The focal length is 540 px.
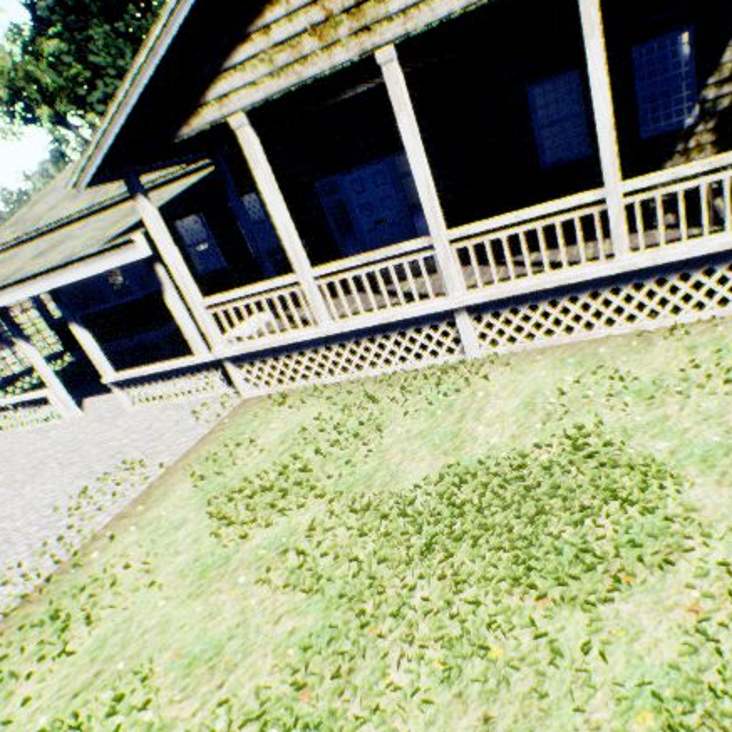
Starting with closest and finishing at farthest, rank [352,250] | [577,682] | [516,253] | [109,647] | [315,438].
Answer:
[577,682] → [109,647] → [315,438] → [516,253] → [352,250]

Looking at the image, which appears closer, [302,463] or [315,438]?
[302,463]

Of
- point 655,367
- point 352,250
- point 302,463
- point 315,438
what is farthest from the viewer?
point 352,250

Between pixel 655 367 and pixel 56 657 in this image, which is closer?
pixel 56 657

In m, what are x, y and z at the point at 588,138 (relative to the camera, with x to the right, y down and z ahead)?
(4.65, -4.63, 11.33)

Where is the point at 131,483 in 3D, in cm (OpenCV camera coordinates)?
(-386, 202, 920)

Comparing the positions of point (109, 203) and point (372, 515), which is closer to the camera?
point (372, 515)

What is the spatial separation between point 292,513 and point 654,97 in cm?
1961

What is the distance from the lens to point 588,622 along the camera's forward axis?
367cm

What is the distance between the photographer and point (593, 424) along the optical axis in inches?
233

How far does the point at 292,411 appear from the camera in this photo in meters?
9.81

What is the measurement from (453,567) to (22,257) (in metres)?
14.6

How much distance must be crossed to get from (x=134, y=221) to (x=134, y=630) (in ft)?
28.3

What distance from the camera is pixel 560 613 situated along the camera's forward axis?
3.83 meters

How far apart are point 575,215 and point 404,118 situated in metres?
2.69

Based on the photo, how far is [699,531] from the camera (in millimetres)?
3978

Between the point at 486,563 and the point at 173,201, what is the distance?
399 inches

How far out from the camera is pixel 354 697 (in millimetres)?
3833

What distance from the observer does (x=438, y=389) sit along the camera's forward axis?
8.35m

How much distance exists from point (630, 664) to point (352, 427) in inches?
216

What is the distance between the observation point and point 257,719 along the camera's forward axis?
3997 millimetres

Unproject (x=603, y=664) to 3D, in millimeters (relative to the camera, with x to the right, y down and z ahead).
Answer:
(1647, 2065, 3331)

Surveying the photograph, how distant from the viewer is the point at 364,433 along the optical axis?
796 cm
